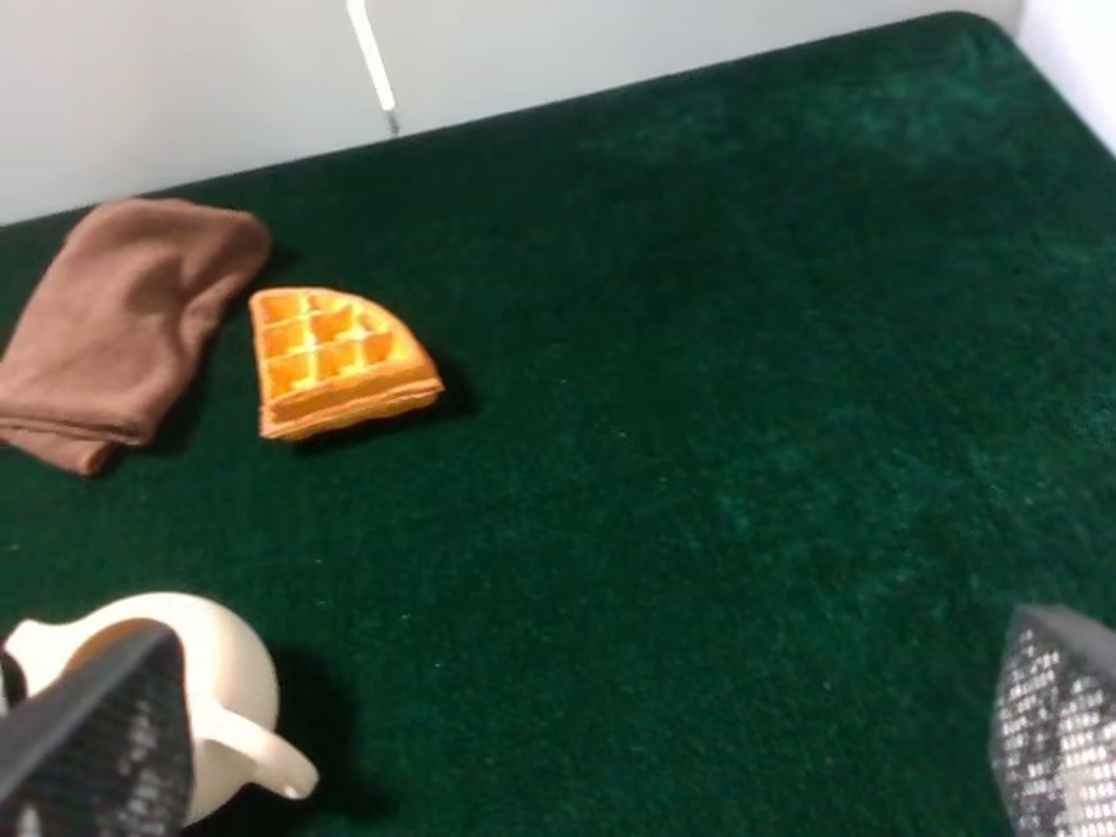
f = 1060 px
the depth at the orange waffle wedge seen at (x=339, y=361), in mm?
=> 500
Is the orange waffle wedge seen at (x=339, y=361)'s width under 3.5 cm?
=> No.
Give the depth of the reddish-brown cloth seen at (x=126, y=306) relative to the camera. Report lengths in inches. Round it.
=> 21
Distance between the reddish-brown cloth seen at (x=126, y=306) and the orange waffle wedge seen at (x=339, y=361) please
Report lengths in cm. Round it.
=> 12
